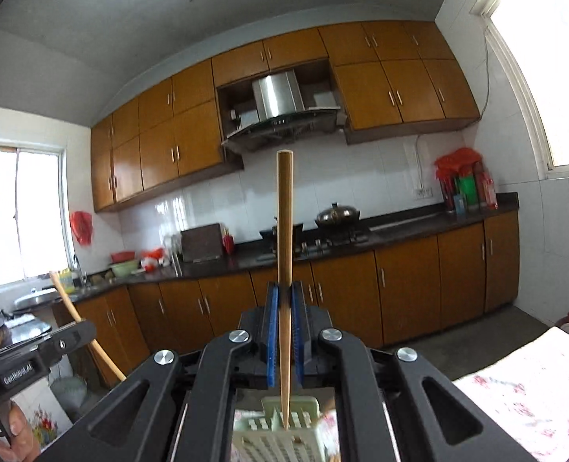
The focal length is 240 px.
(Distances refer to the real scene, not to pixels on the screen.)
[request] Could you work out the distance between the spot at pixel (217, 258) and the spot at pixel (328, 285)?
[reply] 1.01 m
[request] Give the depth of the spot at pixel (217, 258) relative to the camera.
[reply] 1.97 m
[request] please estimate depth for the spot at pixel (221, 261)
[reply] 1.84 m
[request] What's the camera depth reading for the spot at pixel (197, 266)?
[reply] 1.84 m
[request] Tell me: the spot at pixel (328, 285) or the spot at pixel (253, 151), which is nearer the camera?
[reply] The spot at pixel (328, 285)
